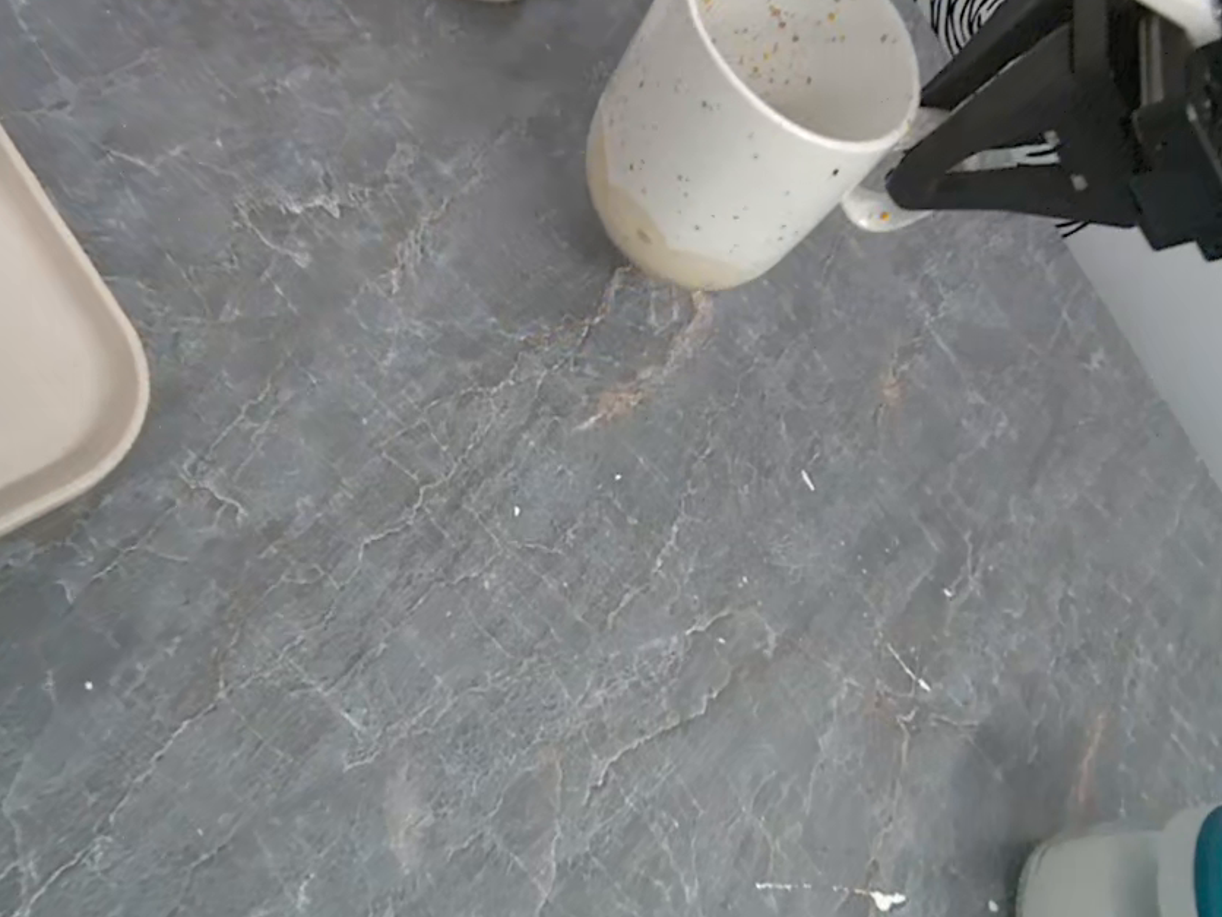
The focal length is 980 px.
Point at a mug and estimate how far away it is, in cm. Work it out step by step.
Position in the image: (759, 110)
Edges: (628, 43), (862, 179)
Span in pixels = √((862 - 628)² + (179 - 43)²) = 271 px
Real span ≈ 8.7 cm
Distance = focal length · real span / span in pixels = 980 · 8.7 / 271 = 31.5 cm
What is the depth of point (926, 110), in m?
0.34
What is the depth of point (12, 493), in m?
0.25
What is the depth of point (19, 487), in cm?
24.8
